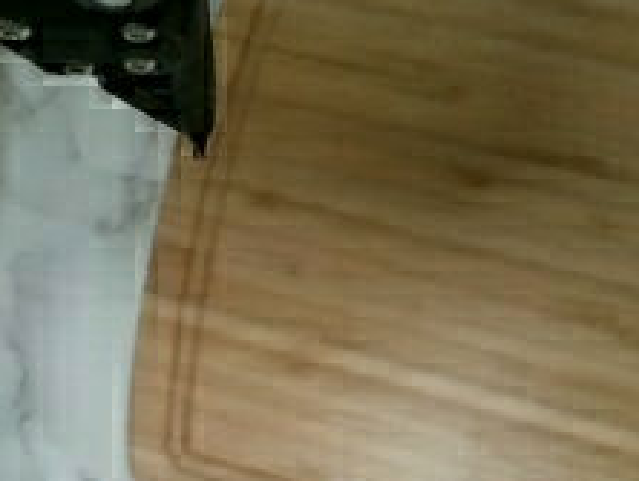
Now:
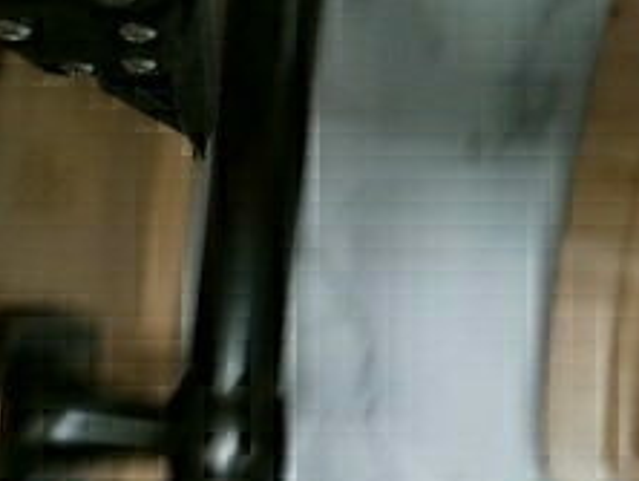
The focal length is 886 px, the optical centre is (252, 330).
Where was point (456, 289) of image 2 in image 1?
[85, 329]
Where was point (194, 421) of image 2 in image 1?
out of view
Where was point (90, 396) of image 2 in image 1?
out of view
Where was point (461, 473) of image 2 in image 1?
[84, 464]
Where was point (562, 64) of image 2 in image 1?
[159, 175]
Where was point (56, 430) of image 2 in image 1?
out of view
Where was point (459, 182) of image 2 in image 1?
[89, 253]
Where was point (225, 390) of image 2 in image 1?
out of view
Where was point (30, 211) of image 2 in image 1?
out of view
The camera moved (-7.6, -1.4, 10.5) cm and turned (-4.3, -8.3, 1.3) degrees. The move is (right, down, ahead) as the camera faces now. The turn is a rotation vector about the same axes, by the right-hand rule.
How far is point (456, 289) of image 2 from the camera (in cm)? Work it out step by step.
Match in image 1: (85, 329)
Lens distortion: small
Corrected for the turn = (85, 329) rotated by (4.3, 8.3, -1.3) degrees = (214, 265)
Shift in x = 214 − 456 = -242 px
Pixels from centre = 214 − 252 = -38 px
Depth = (focal length × move right − pixels from centre × move ahead) ÷ shift = (886 × (-7.6) − (-38) × 10.5) ÷ (-242) = (-6733.6 − (-399)) ÷ (-242) = -6334.6 ÷ (-242) = 26.2 cm
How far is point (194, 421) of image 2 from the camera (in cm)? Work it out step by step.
Match in image 1: out of view, so can't triangulate
Depth ≈ 18.6 cm
